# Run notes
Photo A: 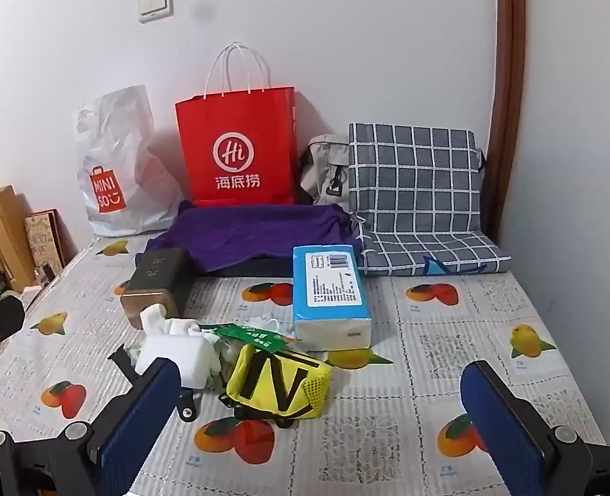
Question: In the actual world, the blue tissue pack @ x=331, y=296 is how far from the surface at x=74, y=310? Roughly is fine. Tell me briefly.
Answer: ~0.44 metres

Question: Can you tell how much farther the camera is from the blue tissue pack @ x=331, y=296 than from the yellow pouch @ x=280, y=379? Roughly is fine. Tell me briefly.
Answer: Around 0.06 metres deeper.

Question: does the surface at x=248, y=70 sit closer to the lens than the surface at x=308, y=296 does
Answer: Nope.

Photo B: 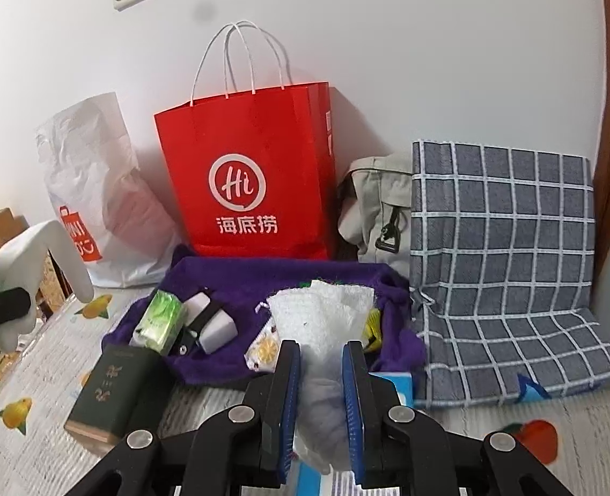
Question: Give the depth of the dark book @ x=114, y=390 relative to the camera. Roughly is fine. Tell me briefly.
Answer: 0.27 metres, roughly.

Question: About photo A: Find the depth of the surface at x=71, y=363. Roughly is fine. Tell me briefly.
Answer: Roughly 0.36 metres from the viewpoint.

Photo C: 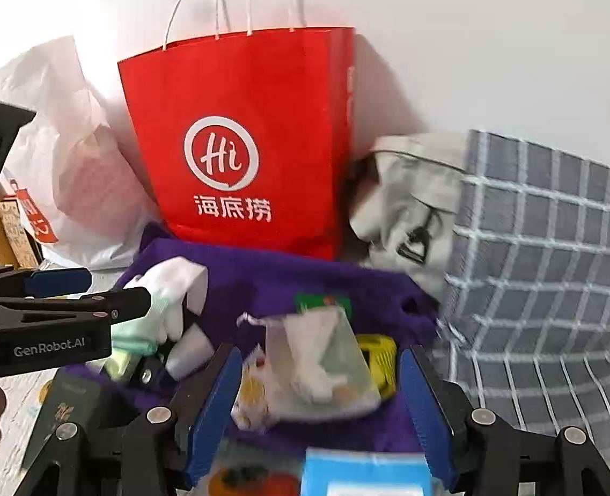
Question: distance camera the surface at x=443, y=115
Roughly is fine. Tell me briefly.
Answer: It's roughly 0.35 metres from the lens.

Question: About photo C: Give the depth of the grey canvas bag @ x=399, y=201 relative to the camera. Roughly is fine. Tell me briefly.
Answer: I'd say 0.32 metres.

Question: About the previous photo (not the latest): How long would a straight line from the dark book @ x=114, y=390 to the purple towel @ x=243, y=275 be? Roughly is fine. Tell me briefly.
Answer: Best guess: 0.26 metres.

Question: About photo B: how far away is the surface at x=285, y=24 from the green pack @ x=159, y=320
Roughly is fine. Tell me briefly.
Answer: Around 0.45 metres.

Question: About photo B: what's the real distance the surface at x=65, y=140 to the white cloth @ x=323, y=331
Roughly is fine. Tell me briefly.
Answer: The distance is about 0.47 metres.

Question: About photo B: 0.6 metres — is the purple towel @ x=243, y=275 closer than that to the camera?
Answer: Yep.

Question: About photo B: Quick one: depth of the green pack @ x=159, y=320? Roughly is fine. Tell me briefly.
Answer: I'd estimate 0.38 metres.

